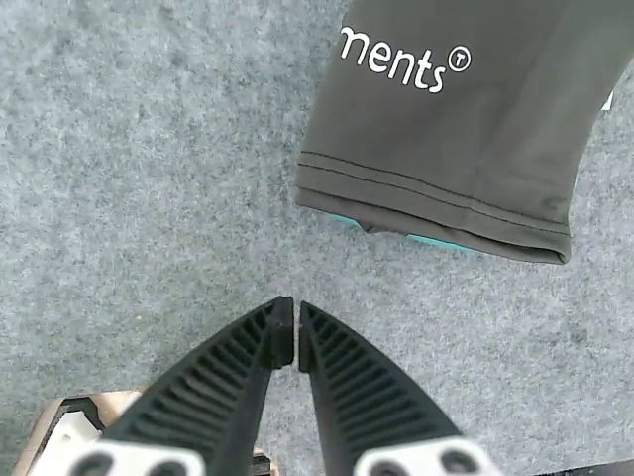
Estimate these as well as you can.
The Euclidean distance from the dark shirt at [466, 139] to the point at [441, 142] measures 13 millimetres.
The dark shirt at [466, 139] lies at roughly 228 millimetres from the camera.
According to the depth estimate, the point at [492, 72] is 227 millimetres from the camera.
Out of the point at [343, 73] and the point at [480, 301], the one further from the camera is the point at [480, 301].
